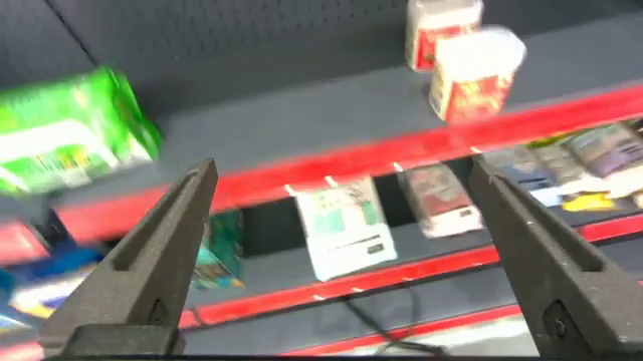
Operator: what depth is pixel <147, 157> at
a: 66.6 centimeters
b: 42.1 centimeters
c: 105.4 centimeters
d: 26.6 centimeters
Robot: b
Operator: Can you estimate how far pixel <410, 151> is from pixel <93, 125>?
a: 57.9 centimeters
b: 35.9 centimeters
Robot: b
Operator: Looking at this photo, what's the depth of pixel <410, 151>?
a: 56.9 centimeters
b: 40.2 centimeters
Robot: b
